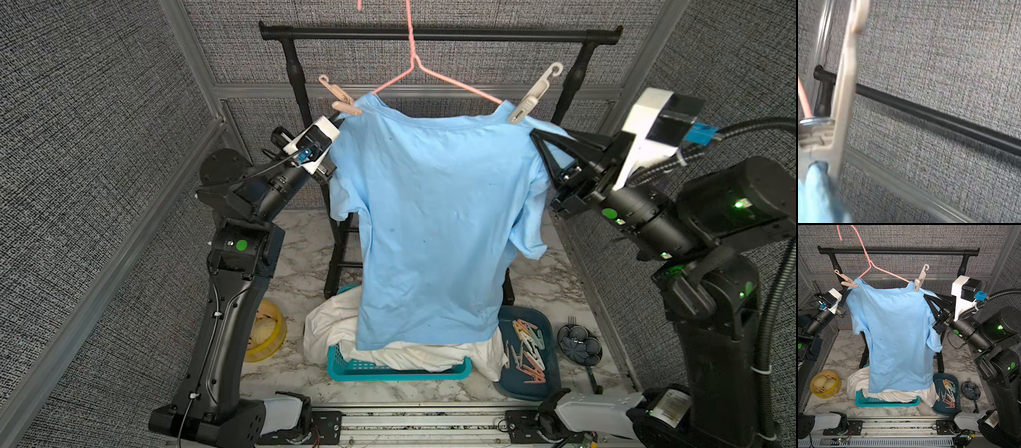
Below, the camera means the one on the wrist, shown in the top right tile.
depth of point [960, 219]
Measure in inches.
Roughly 27.1 inches from the viewpoint.
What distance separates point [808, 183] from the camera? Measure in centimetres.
Approximately 8.8 centimetres.
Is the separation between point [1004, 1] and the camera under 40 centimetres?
No.
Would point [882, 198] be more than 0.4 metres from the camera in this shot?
Yes.
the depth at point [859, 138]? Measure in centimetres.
I'd say 87.3 centimetres.
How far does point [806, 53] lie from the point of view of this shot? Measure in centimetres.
91.6 centimetres from the camera.
